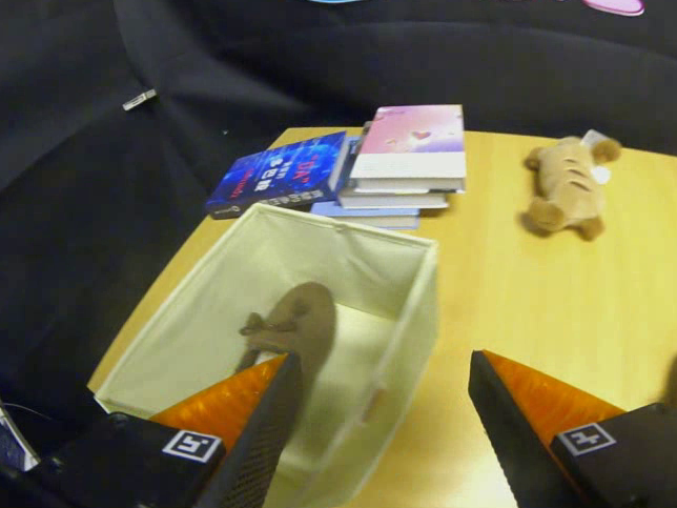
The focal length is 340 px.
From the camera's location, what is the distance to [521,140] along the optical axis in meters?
0.61

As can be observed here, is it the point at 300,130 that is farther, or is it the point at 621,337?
the point at 300,130

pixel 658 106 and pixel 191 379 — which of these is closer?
pixel 191 379

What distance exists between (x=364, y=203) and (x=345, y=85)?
0.44 metres

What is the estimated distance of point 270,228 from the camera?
0.34 meters

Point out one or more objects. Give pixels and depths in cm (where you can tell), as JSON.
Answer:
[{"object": "pale fabric storage box", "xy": [395, 329]}, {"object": "wooden table", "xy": [598, 306], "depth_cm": 33.2}, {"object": "tan plush toy", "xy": [570, 186], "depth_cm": 39.7}]

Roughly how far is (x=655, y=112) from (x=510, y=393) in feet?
2.80

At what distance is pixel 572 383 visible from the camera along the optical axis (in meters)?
0.28

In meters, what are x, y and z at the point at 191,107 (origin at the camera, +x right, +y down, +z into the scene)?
(-0.446, -0.470, 0.861)

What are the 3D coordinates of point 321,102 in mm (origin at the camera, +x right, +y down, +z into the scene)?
(-55, -436, 798)

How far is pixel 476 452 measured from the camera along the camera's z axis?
26.8 centimetres

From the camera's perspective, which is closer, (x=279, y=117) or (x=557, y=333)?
(x=557, y=333)

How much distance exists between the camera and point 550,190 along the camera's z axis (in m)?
0.42

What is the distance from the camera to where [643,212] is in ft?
1.29

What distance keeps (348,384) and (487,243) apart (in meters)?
0.28

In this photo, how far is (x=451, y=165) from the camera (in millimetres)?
437

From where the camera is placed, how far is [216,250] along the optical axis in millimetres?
302

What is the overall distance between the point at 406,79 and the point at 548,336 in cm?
65.6
